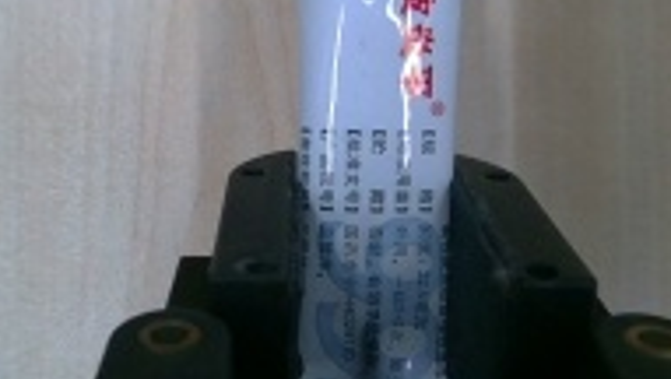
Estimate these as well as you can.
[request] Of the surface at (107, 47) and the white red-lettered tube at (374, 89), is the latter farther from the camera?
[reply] No
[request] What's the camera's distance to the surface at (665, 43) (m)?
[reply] 0.137 m
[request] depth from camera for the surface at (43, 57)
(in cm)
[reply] 13.3 cm
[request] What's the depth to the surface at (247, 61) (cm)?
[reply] 13.4 cm
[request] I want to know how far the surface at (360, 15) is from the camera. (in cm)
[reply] 8.2 cm
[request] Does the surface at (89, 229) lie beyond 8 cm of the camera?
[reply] Yes
